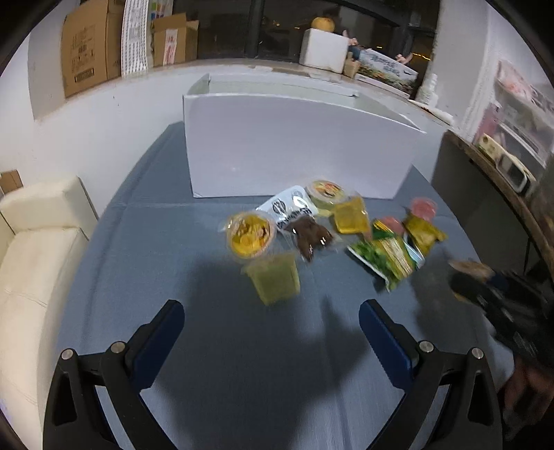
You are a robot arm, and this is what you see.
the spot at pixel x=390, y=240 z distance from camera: 17.7 cm.
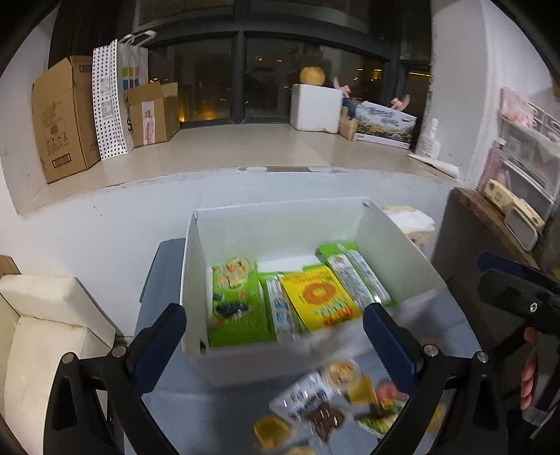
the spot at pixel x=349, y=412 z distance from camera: 18.8 cm.
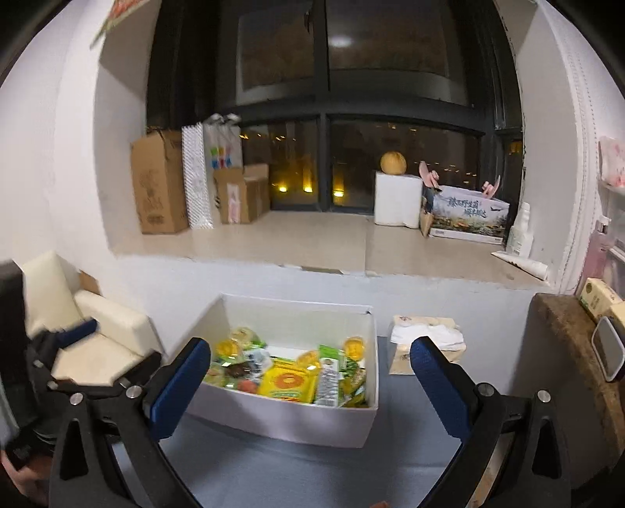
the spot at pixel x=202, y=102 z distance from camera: 94.2 cm.
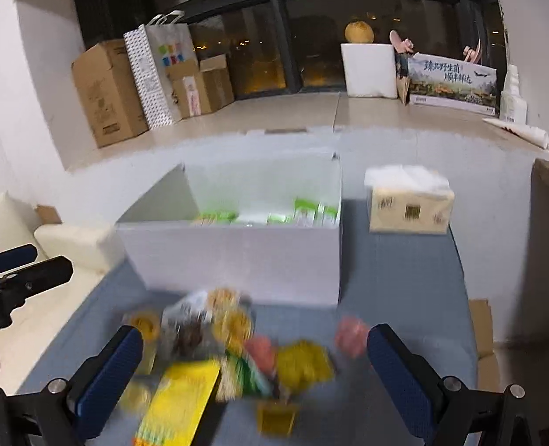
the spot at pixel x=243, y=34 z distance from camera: 87.4 cm.
